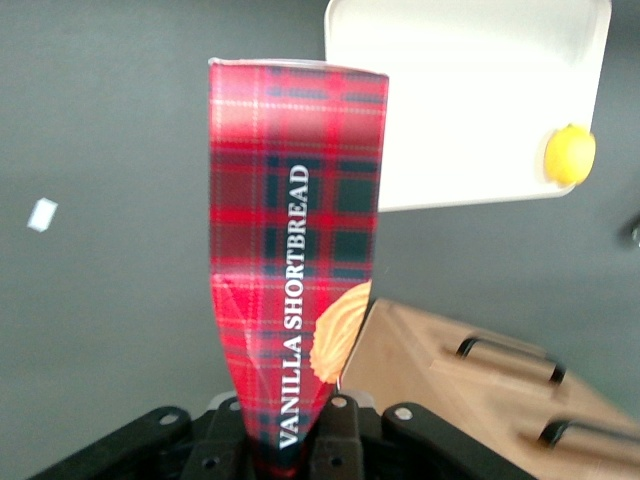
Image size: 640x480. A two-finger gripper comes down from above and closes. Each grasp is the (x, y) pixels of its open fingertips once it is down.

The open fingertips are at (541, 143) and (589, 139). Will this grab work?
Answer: Yes

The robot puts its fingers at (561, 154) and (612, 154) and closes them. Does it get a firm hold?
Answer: No

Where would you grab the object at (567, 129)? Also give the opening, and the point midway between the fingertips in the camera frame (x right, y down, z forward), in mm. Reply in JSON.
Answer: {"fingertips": [[539, 172], [584, 120]], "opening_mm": 89, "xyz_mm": [335, -138, 541]}

